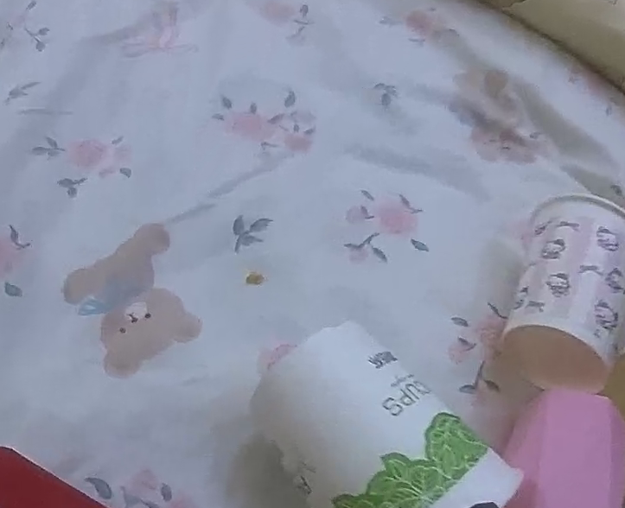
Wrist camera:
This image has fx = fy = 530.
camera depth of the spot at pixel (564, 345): 20 centimetres
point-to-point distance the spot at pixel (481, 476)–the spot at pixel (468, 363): 9 centimetres
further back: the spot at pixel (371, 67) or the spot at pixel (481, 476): the spot at pixel (371, 67)
